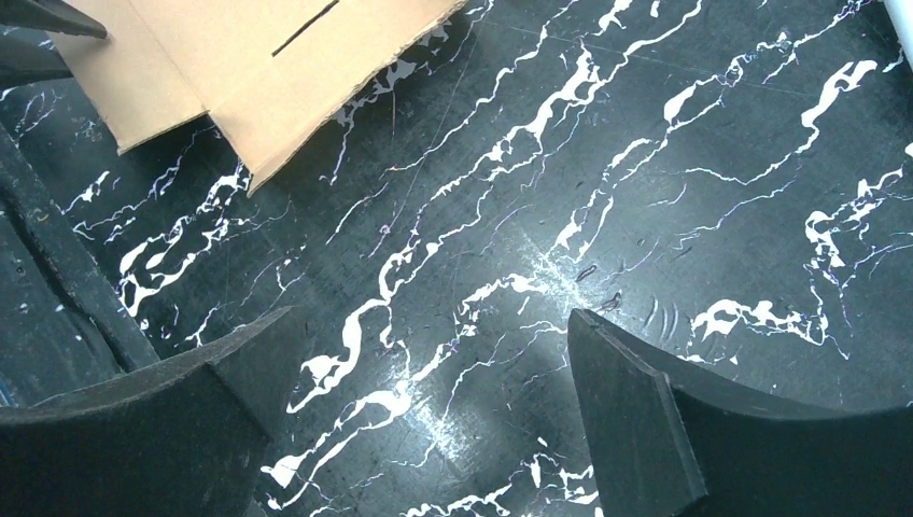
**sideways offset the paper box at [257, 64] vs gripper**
Probably 4.9 inches to the left.

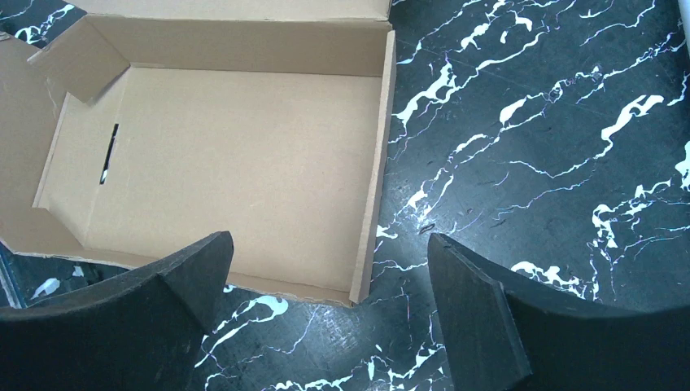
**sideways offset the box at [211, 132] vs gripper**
Probably 4.3 inches to the left.

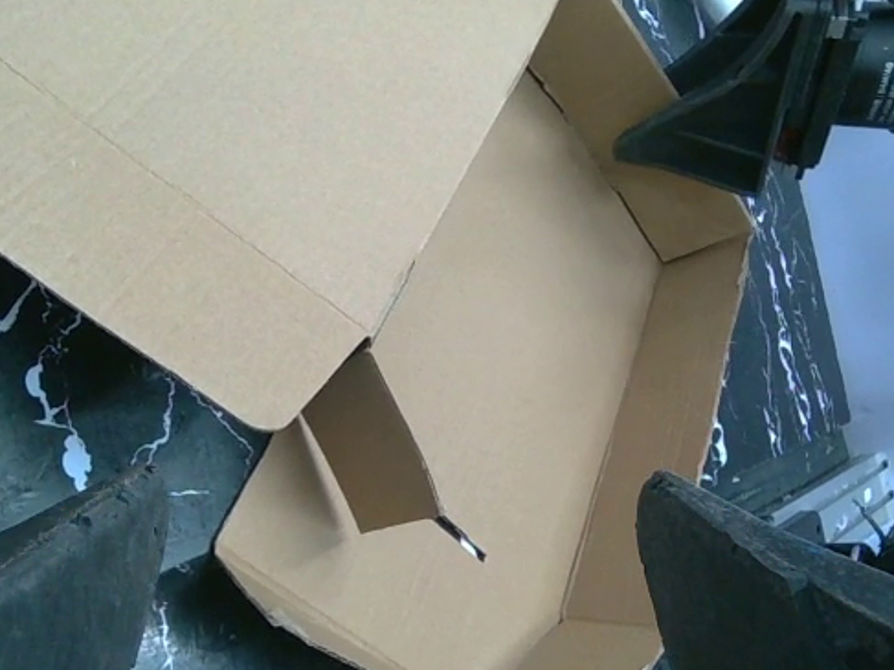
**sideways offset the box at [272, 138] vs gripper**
Probably 1.7 inches to the left.

